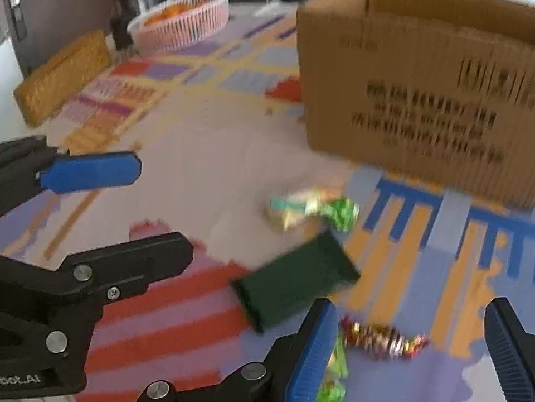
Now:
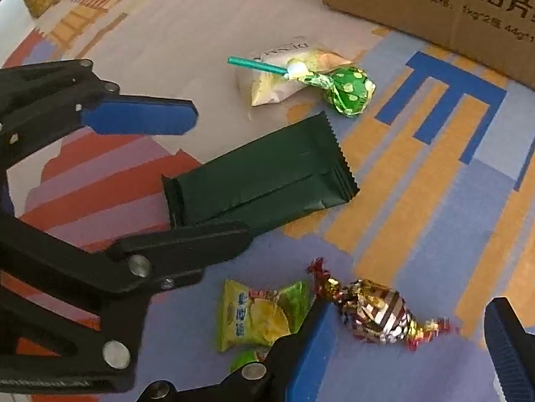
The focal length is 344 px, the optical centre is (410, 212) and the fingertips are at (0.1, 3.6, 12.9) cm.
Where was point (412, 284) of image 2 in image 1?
[401, 325]
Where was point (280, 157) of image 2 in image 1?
[307, 261]
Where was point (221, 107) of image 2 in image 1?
[256, 231]
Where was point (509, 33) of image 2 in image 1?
[438, 159]
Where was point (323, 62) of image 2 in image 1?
[324, 197]
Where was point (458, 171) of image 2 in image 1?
[418, 255]
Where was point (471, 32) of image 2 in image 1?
[414, 161]
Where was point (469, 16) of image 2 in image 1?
[411, 151]
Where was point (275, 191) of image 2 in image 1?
[308, 282]
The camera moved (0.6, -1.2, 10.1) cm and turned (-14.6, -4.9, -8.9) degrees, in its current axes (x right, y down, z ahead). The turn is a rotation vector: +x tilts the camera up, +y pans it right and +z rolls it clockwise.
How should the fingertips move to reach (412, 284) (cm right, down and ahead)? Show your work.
Match in image 1: (401, 325)
Lens distortion: too large to triangulate
Depth by eye ≈ 14.0 cm
Right of the camera = (x - centre x) * depth / focal length = (412 - 410) * 14.0 / 344 = 0.1 cm
Down from the camera = (y - centre y) * depth / focal length = (284 - 212) * 14.0 / 344 = 2.9 cm
From the fingertips = (right, down, depth) - fingertips = (0.1, 2.9, 14.0) - (0.1, 3.6, 12.9) = (0.0, -0.7, 1.1) cm
If I closed now, would that point be between the fingertips? maybe
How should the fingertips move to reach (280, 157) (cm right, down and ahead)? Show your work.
Match in image 1: (307, 261)
Lens distortion: small
Corrected for the turn = (307, 261) rotated by (14.6, 4.9, 8.9) degrees = (339, 159)
Parallax in x = 339 - 280 = 59 px
Pixels from centre = 339 - 410 = -71 px
Depth = (focal length * move right - pixels from centre * move ahead) / parallax = (344 * 0.6 - (-71) * 10.1) / 59 = (206.4 - (-717.1)) / 59 = 923.5 / 59 = 15.7 cm
Right of the camera ≈ -6.3 cm
Down from the camera ≈ -2.7 cm
From the fingertips = (right, down, depth) - fingertips = (-6.3, -2.7, 15.7) - (0.1, 3.6, 12.9) = (-6.4, -6.3, 2.8) cm
If I closed now, would that point be between the fingertips? no
